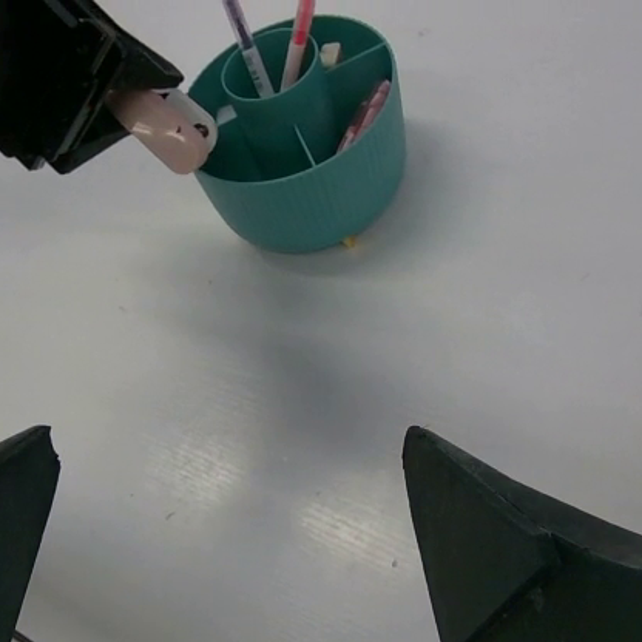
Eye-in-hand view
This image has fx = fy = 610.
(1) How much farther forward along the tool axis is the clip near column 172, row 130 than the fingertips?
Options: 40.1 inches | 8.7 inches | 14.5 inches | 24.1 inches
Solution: 8.7 inches
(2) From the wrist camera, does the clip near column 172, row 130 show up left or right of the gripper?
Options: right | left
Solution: left
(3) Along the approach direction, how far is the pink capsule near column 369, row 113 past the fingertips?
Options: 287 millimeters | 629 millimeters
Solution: 287 millimeters
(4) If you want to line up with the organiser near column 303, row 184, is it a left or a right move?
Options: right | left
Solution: right
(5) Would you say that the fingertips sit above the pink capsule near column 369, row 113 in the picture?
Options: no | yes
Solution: no
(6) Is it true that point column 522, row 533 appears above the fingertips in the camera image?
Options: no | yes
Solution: no
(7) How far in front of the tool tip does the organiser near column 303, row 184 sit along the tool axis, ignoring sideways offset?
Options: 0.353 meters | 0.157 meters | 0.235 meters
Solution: 0.235 meters
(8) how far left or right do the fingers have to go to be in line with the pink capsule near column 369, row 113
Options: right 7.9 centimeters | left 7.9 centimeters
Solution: right 7.9 centimeters
